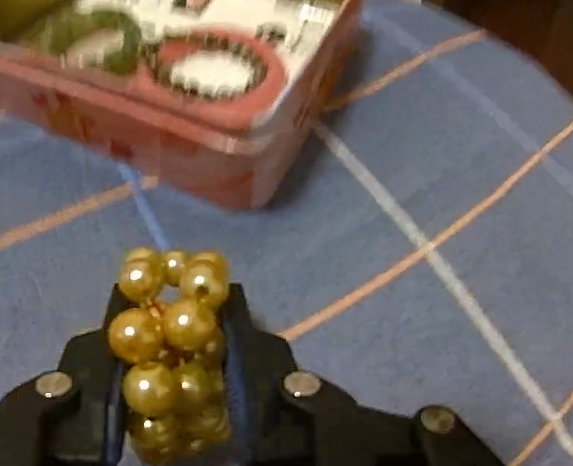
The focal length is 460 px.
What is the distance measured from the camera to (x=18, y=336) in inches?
5.64

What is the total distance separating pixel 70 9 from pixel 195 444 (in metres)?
0.29

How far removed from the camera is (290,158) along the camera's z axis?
19.3cm

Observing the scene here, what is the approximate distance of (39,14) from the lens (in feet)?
0.81

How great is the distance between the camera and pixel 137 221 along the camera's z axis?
0.18 meters

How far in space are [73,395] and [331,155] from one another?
0.534 feet

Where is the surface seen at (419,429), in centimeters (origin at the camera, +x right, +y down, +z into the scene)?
(2.6, 3.5, 7.5)

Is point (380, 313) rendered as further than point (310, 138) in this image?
No

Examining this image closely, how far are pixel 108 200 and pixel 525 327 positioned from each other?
0.597 feet

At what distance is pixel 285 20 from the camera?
26.1cm

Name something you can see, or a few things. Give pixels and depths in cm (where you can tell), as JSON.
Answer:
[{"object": "green bangle", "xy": [104, 41]}, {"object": "blue checked tablecloth", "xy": [409, 272], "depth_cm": 17.6}, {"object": "dark beaded bracelet", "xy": [208, 71]}, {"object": "gold pearl bracelet", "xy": [175, 346]}, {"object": "open pink tin", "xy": [186, 138], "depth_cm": 16.2}]

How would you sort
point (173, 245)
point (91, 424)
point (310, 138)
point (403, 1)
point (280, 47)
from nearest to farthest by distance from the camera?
point (91, 424) → point (173, 245) → point (310, 138) → point (280, 47) → point (403, 1)

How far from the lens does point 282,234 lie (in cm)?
18.2

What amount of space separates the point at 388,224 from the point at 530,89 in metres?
0.15

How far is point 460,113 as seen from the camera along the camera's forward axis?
22.7cm

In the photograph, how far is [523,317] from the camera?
0.17 metres

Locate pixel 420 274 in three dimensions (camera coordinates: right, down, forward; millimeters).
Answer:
(54, 17, 176)

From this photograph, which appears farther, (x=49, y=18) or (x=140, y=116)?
(x=49, y=18)
